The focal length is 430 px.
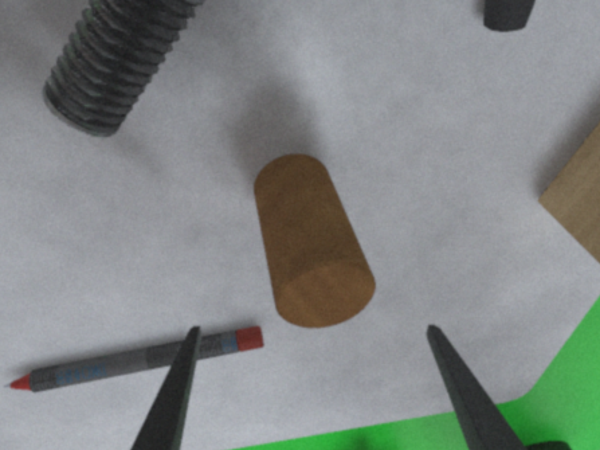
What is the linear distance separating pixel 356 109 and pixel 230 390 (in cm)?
18.5

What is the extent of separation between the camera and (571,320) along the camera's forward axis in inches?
10.79

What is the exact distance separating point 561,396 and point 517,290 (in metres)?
0.180

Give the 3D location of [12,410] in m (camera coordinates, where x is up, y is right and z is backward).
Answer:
(-0.102, -0.158, -0.226)

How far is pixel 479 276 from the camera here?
0.225m

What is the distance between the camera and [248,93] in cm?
13.6

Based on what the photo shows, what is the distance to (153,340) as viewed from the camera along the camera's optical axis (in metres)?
0.210

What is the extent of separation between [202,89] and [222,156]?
0.025 meters

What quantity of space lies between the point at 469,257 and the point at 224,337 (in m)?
0.125

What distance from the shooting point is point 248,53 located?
127 mm

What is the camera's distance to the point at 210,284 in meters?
0.191

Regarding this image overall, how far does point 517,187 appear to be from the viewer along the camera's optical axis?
0.188 m

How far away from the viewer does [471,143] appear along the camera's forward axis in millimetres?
167

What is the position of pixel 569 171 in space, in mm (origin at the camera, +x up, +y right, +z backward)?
(22, 109, -181)
